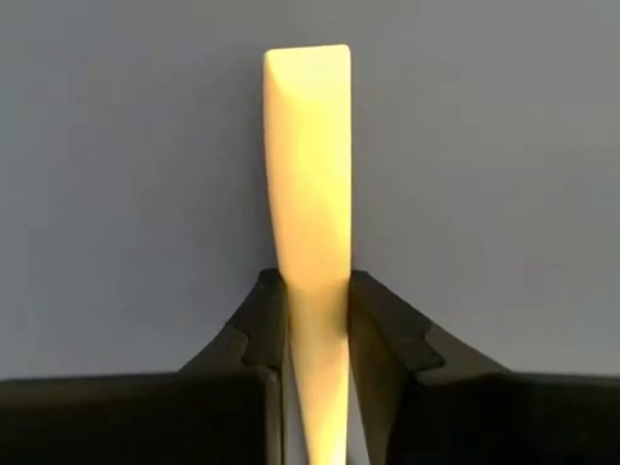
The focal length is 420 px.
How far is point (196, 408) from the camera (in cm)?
3.5
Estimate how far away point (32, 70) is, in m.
0.091
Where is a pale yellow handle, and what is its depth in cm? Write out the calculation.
Location: (308, 169)
Opposite edges: (277, 255), (351, 254)
Apparent size = √((351 - 277)² + (255 - 254)²) = 74 px
True size ≈ 1.6 cm
Depth = focal length · true size / apparent size = 420 · 1.6 / 74 = 9.1 cm
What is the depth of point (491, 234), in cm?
11.2
